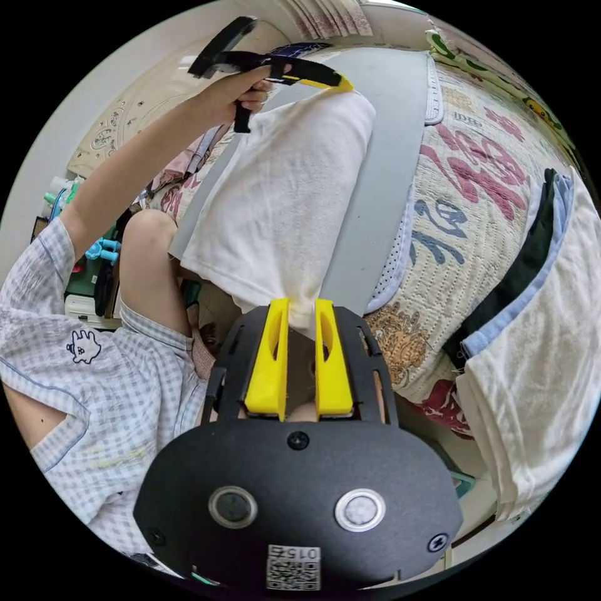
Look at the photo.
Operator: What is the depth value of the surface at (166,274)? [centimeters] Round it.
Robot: 61 cm
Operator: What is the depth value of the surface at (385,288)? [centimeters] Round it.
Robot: 26 cm
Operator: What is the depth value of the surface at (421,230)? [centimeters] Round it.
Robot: 26 cm
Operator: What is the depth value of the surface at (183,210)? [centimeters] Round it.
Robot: 57 cm
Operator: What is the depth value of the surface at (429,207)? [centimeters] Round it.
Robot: 25 cm
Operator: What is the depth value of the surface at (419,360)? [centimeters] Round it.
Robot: 26 cm
